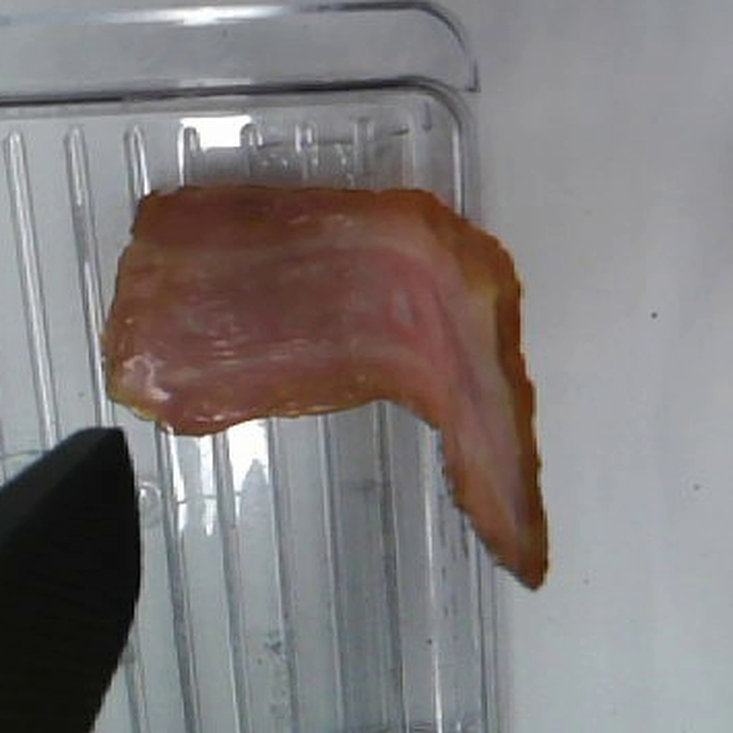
Relative to the jaws, the side-to-side position of the bacon strip is 33 mm to the left.
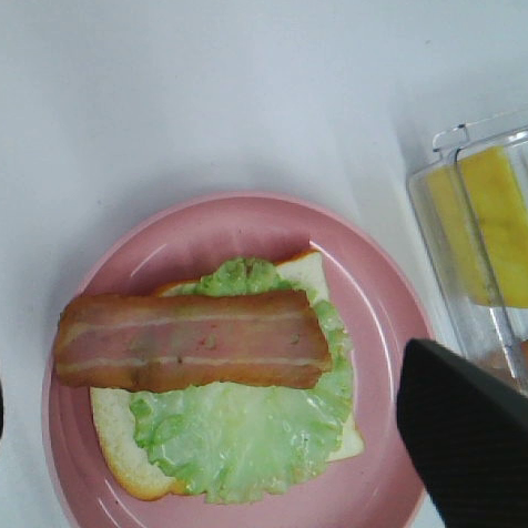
Relative to the jaws, the side-to-side position of the pink plate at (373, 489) is 97 mm to the right.
